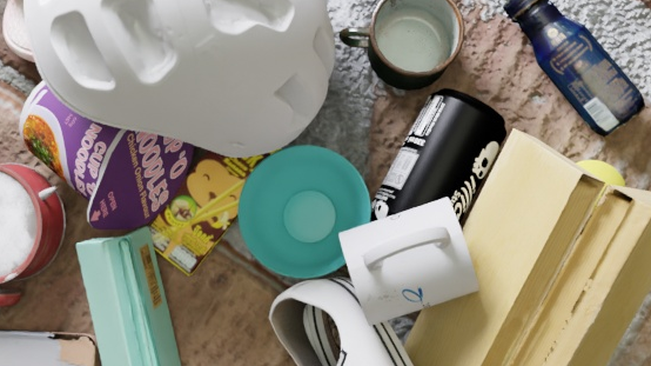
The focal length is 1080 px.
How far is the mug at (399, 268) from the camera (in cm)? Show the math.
Edge pixels: (350, 280), (466, 242)
Physical size ≈ 10.2 cm
Size in the image = √((466 - 350)² + (280 - 242)²) = 122 px
Depth = focal length · physical size / size in the image = 1080 · 10.2 / 122 = 90.3 cm
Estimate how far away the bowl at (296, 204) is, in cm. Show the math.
Edge pixels: (237, 213), (371, 213)
Physical size ≈ 12.5 cm
Size in the image = 371 - 237 = 134 px
Depth = focal length · physical size / size in the image = 1080 · 12.5 / 134 = 100.7 cm
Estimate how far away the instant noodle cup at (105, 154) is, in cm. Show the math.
Edge pixels: (19, 115), (183, 184)
Physical size ≈ 16.0 cm
Size in the image = √((183 - 19)² + (184 - 115)²) = 178 px
Depth = focal length · physical size / size in the image = 1080 · 16.0 / 178 = 97.1 cm
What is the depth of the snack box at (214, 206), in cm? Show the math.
Edge pixels: (262, 155), (179, 270)
Physical size ≈ 13.4 cm
Size in the image = √((262 - 179)² + (270 - 155)²) = 142 px
Depth = focal length · physical size / size in the image = 1080 · 13.4 / 142 = 101.9 cm
